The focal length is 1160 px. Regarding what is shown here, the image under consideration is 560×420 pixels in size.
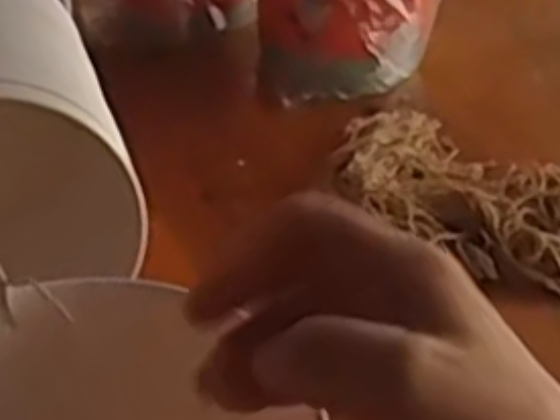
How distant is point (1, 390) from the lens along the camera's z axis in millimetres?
410

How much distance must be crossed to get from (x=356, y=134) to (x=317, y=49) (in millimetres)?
121

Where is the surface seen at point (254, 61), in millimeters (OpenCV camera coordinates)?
(-22, -127, 991)

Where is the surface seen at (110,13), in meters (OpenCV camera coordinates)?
(-0.144, -0.167, 0.975)

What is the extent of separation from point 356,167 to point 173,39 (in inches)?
10.52

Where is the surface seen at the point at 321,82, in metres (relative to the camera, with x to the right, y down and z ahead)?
(0.033, -0.102, 0.919)

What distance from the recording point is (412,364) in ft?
1.000

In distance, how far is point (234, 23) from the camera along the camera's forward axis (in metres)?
0.988

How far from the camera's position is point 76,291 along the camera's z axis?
1.441 ft

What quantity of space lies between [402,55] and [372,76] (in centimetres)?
3.2

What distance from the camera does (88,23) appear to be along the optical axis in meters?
0.976

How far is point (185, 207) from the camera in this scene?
73.9 cm

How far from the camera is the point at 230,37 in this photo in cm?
98.6

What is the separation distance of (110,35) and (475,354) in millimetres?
703

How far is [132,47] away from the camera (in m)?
0.956

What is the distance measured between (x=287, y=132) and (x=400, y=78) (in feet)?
0.366

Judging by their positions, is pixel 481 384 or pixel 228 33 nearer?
pixel 481 384

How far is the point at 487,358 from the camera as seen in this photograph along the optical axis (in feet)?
1.027

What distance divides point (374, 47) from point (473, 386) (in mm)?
618
